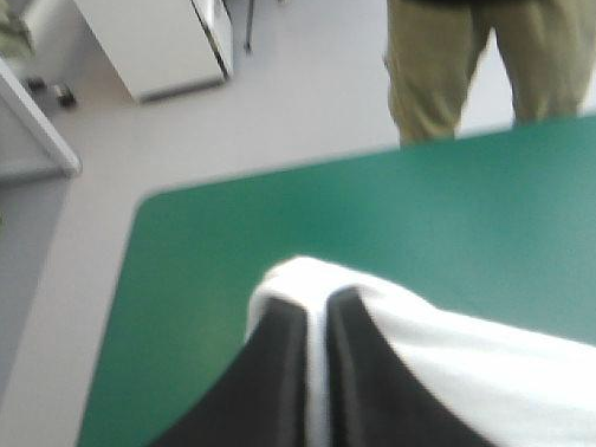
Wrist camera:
Seen from the camera, point (291, 123) lies at a depth of two hundred six centimetres.
From the viewpoint of this photo, point (207, 45) is two hundred fifteen centimetres away.
Point (387, 82) has a depth from the camera of two hundred seven centimetres.
The camera sees point (246, 419) at a depth of seven centimetres.
The estimated depth of point (45, 274) from the camera is one hundred ninety centimetres.
Point (116, 134) lies at roughly two hundred twenty-nine centimetres from the camera.
